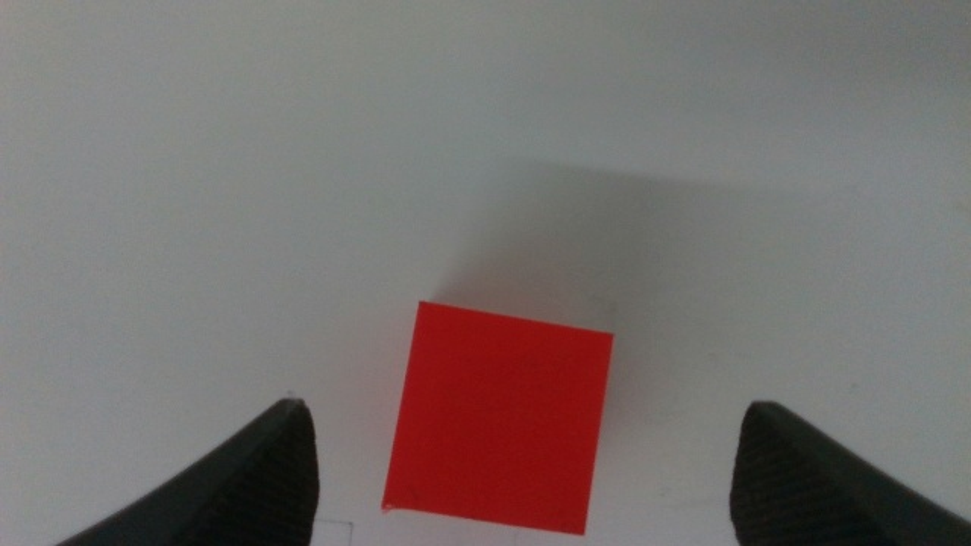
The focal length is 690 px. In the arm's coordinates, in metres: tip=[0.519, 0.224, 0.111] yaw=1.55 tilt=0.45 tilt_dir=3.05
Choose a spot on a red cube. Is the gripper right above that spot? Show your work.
Red cube: at (498, 416)
Spot straight below the gripper: (505, 419)
Gap right in the image ≈ -0.002 m
Gap up in the image ≈ 0.001 m
Image right, in the arm's axes = (cos(yaw), sin(yaw)) = (cos(1.55), sin(1.55)) = (0.021, 1.000)
Image up, in the arm's axes = (-sin(yaw), cos(yaw)) = (-1.000, 0.021)
Move = gap right × image right + gap up × image up = -0.002 × (0.021, 1.000) + 0.001 × (-1.000, 0.021) = (-0.001, -0.002) m
Target = tip + move = (0.519, 0.224) + (-0.001, -0.002) = (0.518, 0.222) m
Distance to move = √((-0.001)² + (-0.002)²) = 0.002 m
Lined up (within 0.02 m)? 0.002 < 0.02, so yes
